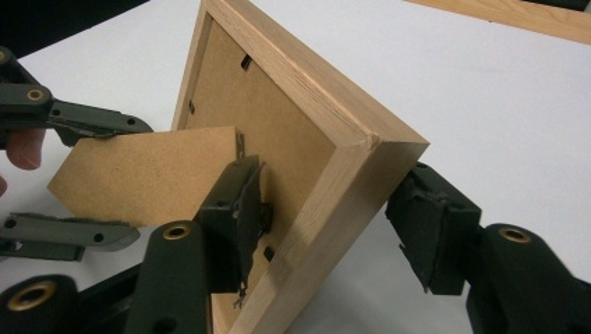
Please report the distance between the lens and the stand at (140, 173). (in centimetres) Round it. Format: JSON -> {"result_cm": 12}
Estimate how far from the lens point (254, 173) is. (in centimetres) Round it. Format: JSON -> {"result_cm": 9}
For this image, determine the depth of point (549, 157). (in centimetres) Round it. Format: JSON -> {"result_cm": 19}
Point (351, 21) farther than point (346, 320) by, in centimetres? Round it. Format: JSON -> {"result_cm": 17}
Need to know how much deeper point (134, 22) is than point (172, 176). (in centimetres) Round it. Format: JSON -> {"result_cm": 27}
How far does point (218, 68) lie from the point of view of this shot, in centimetres? Round it. Format: JSON -> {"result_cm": 14}
Estimate the distance that separates point (351, 21) and the stand at (140, 173). (in centimetres) Round it. Format: JSON -> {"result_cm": 28}
